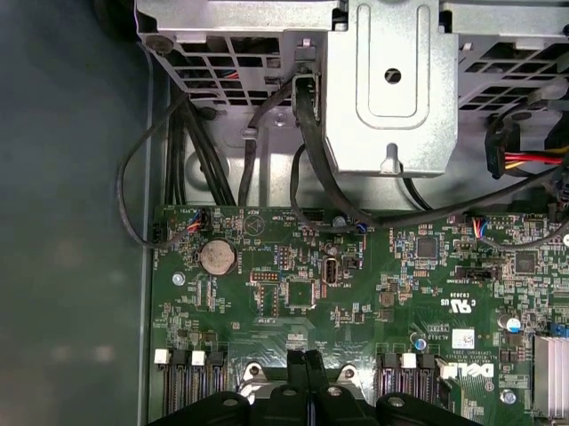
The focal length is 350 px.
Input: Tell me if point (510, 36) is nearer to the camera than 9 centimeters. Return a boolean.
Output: false
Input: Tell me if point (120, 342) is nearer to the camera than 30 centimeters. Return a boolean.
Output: true
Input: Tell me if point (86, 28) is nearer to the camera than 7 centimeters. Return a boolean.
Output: false
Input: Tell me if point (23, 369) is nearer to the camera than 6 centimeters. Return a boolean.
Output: false
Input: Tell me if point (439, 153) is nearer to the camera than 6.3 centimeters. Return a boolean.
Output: false
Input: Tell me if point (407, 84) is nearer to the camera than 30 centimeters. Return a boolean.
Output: true
